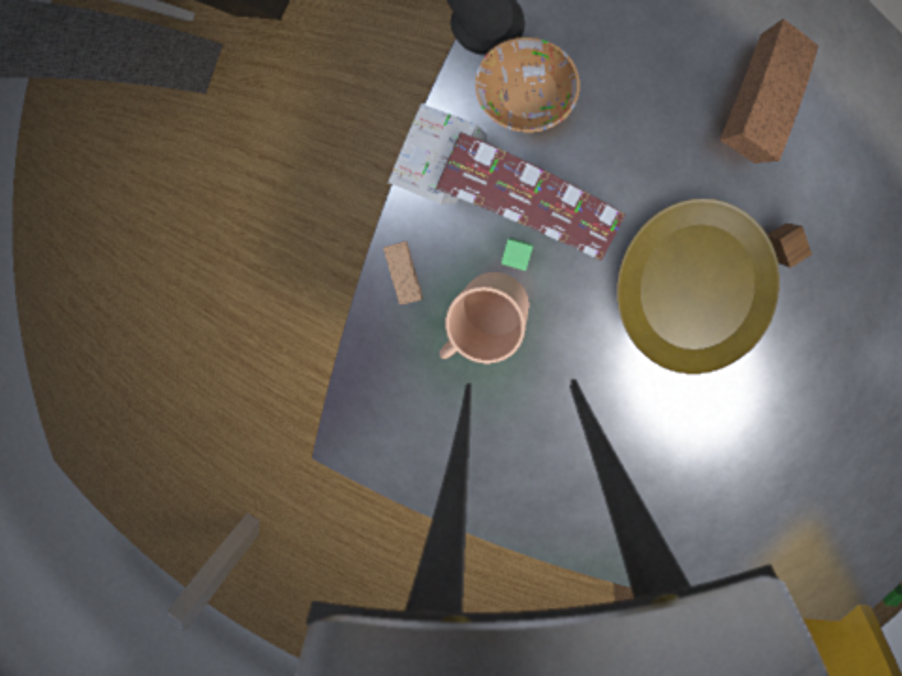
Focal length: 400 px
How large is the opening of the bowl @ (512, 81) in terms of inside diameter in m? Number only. 0.110
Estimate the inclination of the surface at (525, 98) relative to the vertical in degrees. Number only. 90
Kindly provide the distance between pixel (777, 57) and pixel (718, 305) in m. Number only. 0.328
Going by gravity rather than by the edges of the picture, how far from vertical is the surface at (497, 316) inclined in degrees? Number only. 90
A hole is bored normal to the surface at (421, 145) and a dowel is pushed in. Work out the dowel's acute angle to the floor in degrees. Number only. 90
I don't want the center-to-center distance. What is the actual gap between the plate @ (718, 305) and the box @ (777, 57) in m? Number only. 0.068
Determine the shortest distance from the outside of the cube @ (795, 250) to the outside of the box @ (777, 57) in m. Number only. 0.091
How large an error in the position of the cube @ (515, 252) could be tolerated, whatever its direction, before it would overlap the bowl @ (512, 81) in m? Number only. 0.126
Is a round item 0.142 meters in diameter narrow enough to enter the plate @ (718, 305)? yes
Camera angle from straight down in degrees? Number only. 24
